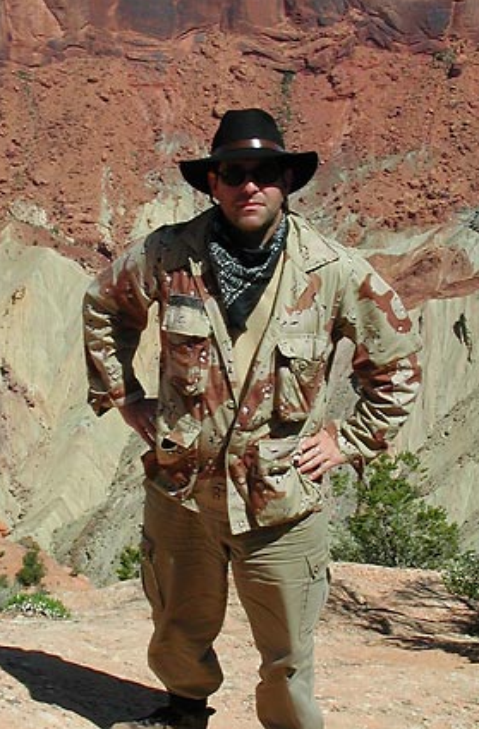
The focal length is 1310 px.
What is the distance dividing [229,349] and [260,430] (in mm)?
272

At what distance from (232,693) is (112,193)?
3467cm

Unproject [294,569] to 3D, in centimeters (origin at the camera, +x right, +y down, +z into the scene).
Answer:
(18, 67, 425)

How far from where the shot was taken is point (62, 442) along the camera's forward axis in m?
31.9

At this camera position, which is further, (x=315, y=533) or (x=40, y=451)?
(x=40, y=451)

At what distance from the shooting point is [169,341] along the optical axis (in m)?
4.13

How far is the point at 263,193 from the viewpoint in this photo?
13.1 ft

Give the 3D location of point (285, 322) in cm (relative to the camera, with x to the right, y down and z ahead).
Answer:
(14, -13, 408)

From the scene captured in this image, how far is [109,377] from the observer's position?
4501 millimetres

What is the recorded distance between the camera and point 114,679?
605cm

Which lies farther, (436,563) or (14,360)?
(14,360)

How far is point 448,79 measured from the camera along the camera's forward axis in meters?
42.0

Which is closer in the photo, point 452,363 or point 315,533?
point 315,533

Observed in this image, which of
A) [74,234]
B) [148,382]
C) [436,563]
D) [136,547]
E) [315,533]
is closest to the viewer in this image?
[315,533]

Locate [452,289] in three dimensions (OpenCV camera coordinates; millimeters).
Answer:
(5515, -1934, 33889)

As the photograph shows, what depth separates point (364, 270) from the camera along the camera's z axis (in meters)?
4.19

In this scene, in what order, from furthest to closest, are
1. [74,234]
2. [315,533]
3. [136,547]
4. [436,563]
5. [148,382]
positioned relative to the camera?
[74,234], [148,382], [136,547], [436,563], [315,533]

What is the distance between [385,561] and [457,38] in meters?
32.0

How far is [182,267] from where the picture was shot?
13.7ft

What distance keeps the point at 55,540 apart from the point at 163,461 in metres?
23.6

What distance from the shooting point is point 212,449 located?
414 cm

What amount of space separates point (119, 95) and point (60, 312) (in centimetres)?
1015

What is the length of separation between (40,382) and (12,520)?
508 centimetres
